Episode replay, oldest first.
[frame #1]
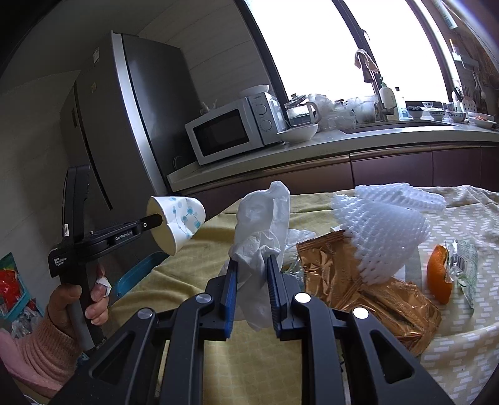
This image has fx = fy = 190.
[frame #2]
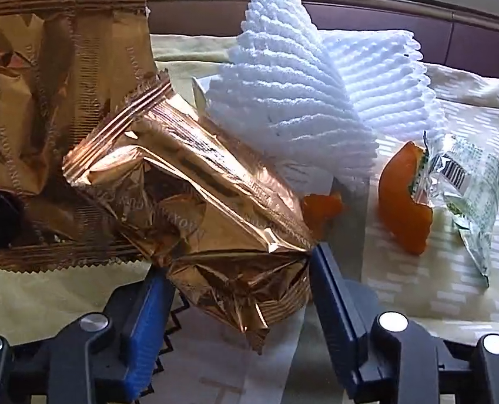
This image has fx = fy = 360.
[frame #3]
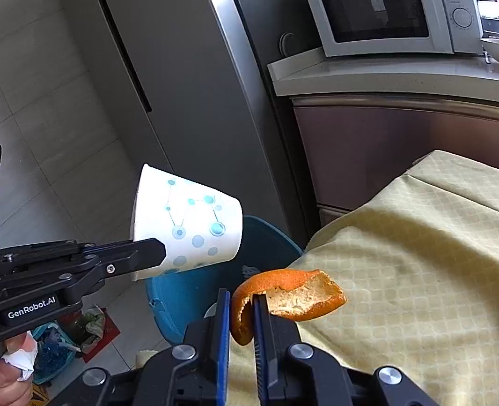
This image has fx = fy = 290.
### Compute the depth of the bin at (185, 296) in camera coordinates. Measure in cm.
45.1 centimetres

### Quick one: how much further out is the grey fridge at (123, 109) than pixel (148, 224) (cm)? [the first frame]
38.3 centimetres

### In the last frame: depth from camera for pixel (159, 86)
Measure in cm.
83.7 centimetres

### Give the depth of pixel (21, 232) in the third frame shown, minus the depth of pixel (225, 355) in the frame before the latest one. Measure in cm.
92.3 centimetres

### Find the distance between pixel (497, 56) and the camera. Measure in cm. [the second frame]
59.5 centimetres

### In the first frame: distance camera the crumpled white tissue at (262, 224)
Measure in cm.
13.0 centimetres

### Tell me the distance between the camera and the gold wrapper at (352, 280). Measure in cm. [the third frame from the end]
14.2 centimetres

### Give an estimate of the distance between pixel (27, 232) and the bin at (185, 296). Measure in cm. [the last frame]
114.3 centimetres

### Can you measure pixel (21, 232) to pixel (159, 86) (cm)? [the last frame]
96.8 centimetres

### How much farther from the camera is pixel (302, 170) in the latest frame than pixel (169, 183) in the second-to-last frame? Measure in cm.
70.2 centimetres

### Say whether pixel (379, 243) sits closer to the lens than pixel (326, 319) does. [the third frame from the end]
nope

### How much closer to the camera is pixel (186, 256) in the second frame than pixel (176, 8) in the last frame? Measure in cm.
48.2 centimetres

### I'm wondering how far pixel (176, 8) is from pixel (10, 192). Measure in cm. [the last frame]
109.2 centimetres

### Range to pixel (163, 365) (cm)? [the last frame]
7.0 centimetres

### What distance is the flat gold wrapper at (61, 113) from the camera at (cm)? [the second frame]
10.7 centimetres

